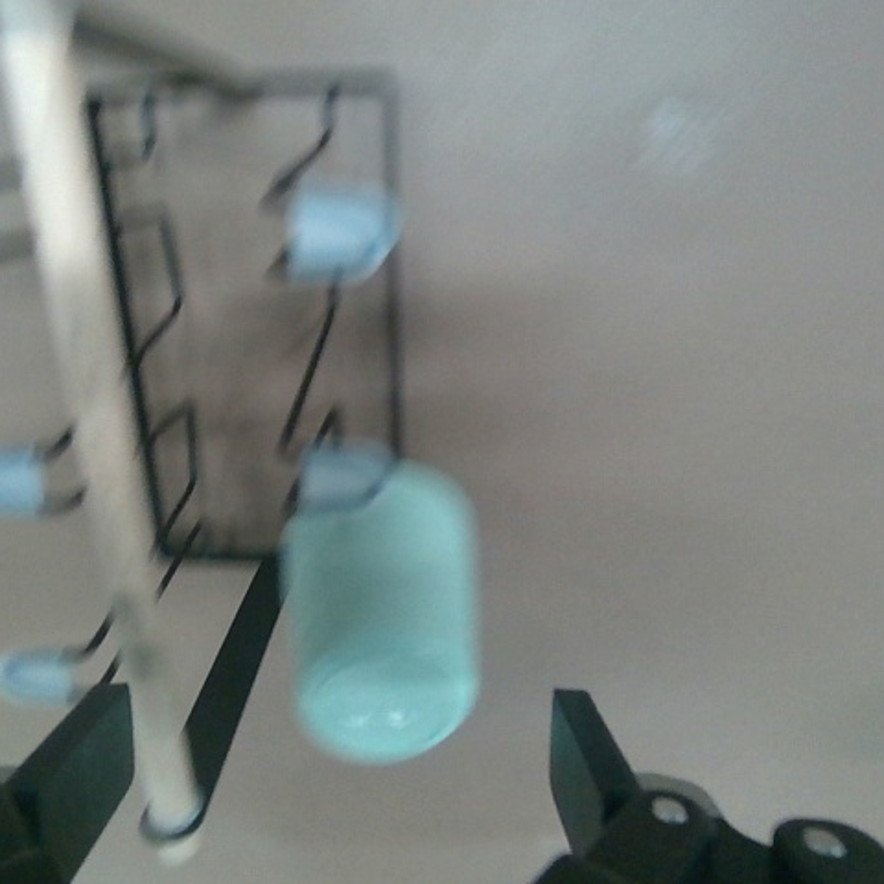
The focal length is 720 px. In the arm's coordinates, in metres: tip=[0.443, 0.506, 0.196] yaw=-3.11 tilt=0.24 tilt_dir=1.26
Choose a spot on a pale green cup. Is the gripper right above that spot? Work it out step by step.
Pale green cup: pixel (376, 617)
Going straight down, the gripper lands at: (373, 574)
Gap right in the image ≈ 0.002 m
Gap up in the image ≈ -0.009 m
Image right, in the arm's axes = (cos(yaw), sin(yaw)) = (cos(-3.11), sin(-3.11)) = (-1.000, -0.032)
Image up, in the arm's axes = (-sin(yaw), cos(yaw)) = (0.032, -1.000)
Move = gap right · image right + gap up · image up = 0.002 · (-1.000, -0.032) + (-0.009) · (0.032, -1.000) = (-0.002, 0.009) m
Target = tip + move = (0.443, 0.506) + (-0.002, 0.009) = (0.441, 0.515) m
Length of the move = √((-0.002)² + 0.009²) = 0.009 m
Lined up (within 0.02 m)? 0.009 < 0.02, so yes
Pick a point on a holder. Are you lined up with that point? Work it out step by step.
Holder: pixel (354, 258)
Going straight down, the gripper lands at: (373, 574)
Gap right in the image ≈ -0.002 m
Gap up in the image ≈ 0.095 m
Image right, in the arm's axes = (cos(yaw), sin(yaw)) = (cos(-3.11), sin(-3.11)) = (-1.000, -0.032)
Image up, in the arm's axes = (-sin(yaw), cos(yaw)) = (0.032, -1.000)
Move = gap right · image right + gap up · image up = -0.002 · (-1.000, -0.032) + 0.095 · (0.032, -1.000) = (0.005, -0.095) m
Target = tip + move = (0.443, 0.506) + (0.005, -0.095) = (0.448, 0.411) m
Length of the move = √(0.005² + (-0.095)²) = 0.095 m
Lined up (within 0.02 m)? 0.095 ≥ 0.02, so no
